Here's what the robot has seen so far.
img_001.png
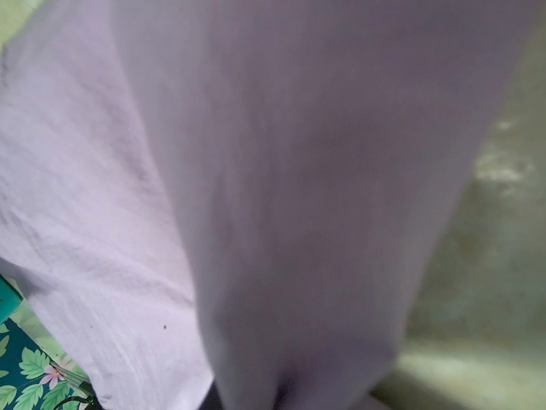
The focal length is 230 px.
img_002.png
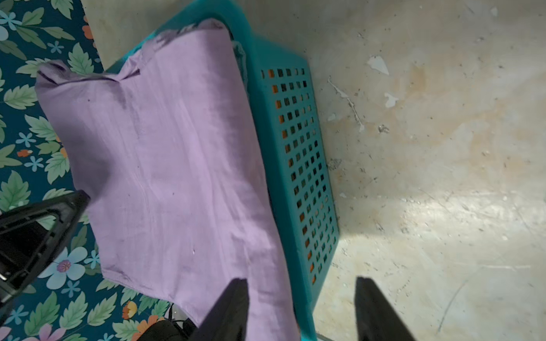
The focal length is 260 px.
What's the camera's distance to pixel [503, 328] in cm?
That's 19.9 cm.
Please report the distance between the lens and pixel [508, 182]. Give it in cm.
Estimated at 16.7 cm.
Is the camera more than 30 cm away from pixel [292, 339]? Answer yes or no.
no
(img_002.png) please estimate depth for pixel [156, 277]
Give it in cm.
Depth: 29.1 cm.
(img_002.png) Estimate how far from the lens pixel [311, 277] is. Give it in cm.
Estimated at 20.1 cm.
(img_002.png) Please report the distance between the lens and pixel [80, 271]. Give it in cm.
Maybe 67.2 cm.
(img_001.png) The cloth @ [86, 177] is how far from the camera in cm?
Its depth is about 7.6 cm.
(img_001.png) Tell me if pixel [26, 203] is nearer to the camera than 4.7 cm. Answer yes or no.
no
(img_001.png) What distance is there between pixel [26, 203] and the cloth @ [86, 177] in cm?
Best guess: 5.6 cm.
